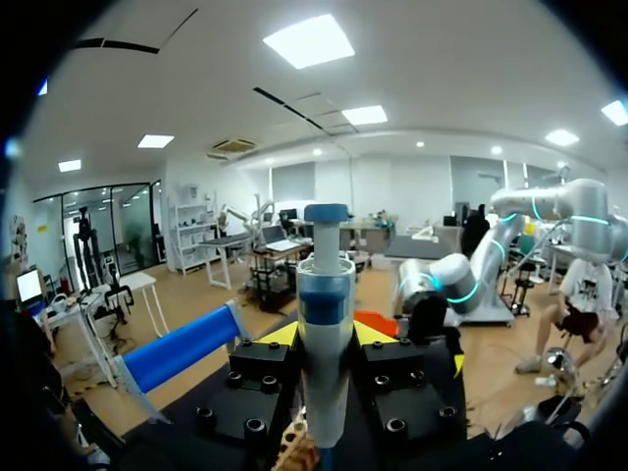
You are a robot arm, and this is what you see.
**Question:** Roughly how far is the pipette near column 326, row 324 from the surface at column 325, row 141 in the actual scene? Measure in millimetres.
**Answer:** 4259 millimetres.

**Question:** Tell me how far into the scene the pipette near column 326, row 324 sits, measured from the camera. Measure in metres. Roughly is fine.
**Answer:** 0.08 metres.

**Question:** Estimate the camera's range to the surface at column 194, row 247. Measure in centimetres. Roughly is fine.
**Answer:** 403 centimetres.

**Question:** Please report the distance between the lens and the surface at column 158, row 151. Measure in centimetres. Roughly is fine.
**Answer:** 285 centimetres.

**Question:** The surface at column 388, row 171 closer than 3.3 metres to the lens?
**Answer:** No.

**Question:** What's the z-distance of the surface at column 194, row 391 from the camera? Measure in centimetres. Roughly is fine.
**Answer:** 39 centimetres.

